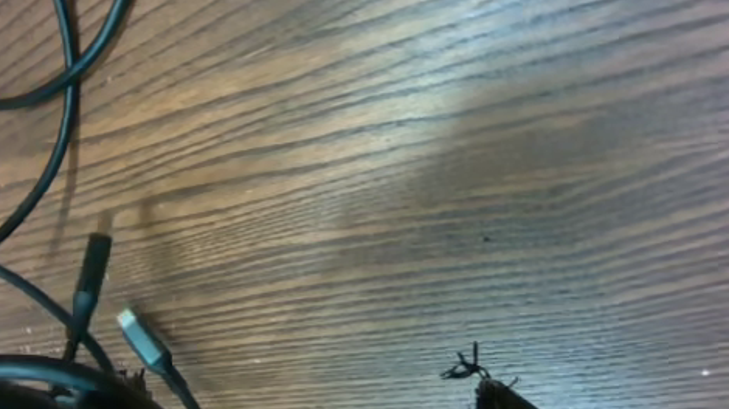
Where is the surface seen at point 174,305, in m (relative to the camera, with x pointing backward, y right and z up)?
(-0.212, -0.083, -0.044)

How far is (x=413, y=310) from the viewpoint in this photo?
186mm

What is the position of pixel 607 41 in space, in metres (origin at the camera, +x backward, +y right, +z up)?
(-0.156, 0.071, 0.048)

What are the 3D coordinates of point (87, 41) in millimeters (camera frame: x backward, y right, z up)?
(-198, -114, 68)

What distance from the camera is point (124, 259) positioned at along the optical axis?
0.700 ft

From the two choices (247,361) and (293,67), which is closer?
(293,67)

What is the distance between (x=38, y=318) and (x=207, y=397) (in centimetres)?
9.8

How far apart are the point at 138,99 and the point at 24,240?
9.8 cm

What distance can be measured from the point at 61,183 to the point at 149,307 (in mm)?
69

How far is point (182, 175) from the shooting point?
0.652 feet

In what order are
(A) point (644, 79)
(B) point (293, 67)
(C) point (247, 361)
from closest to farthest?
(A) point (644, 79)
(B) point (293, 67)
(C) point (247, 361)

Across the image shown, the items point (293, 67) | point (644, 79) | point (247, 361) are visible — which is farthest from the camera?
point (247, 361)

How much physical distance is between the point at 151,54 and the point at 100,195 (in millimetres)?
66

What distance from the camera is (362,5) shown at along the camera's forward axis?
17.1cm

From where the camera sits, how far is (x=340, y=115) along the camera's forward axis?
179 mm

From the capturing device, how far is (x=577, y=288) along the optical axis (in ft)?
0.56

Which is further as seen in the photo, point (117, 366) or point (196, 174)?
point (117, 366)

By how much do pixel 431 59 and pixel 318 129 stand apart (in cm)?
4.5

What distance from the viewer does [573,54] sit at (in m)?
0.16

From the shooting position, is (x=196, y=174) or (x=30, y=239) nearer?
(x=196, y=174)

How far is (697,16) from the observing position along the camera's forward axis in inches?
5.93

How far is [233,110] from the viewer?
0.618 ft
